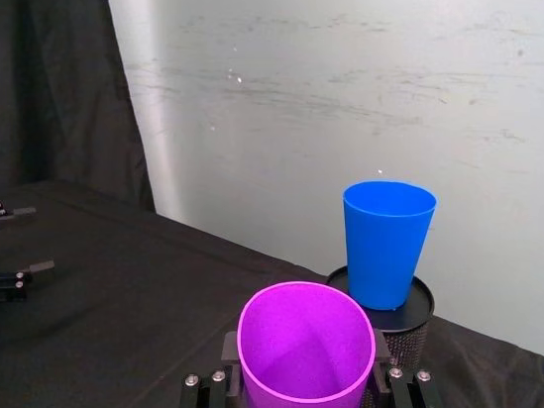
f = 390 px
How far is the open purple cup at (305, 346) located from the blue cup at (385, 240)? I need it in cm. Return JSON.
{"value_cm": 11.0}
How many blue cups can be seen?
Just one
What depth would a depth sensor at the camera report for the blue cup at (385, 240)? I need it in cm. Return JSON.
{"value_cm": 25.4}
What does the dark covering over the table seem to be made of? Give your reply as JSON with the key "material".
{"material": "fabric"}
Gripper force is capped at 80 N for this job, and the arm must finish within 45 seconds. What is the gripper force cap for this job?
80 N
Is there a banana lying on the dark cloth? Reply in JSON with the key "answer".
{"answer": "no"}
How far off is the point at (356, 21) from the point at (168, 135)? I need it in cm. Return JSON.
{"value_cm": 56.8}
